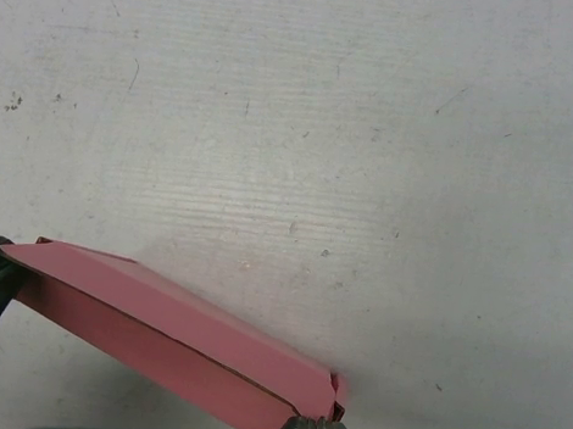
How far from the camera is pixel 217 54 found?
0.891 ft

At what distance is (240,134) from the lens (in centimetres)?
26.3

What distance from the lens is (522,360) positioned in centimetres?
22.4

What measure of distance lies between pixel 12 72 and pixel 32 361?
16.4 centimetres

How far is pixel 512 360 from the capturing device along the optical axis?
0.23 metres

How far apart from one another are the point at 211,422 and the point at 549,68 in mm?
252

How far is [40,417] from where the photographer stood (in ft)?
0.83

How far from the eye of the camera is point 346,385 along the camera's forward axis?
234 mm

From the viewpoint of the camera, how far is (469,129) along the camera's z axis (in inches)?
9.68

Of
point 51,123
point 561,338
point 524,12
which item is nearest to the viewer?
point 561,338

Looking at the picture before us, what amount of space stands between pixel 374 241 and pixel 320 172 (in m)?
0.05

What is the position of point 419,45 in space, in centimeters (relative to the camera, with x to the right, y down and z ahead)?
(7.1, -9.0, 25.7)

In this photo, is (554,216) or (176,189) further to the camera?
(176,189)

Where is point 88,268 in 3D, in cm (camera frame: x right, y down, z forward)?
(-7.2, 2.0, 17.8)

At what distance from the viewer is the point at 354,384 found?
23.4 centimetres

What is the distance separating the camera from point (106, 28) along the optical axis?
28.3 cm

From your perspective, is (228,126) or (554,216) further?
(228,126)

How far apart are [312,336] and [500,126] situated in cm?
14.5

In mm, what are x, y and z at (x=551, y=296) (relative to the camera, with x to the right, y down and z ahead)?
(131, 41, 227)

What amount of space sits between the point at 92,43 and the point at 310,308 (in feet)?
0.64

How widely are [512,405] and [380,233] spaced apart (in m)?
0.11

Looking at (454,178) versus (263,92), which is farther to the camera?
(263,92)

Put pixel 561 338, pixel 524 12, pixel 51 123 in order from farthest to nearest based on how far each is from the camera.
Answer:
1. pixel 51 123
2. pixel 524 12
3. pixel 561 338
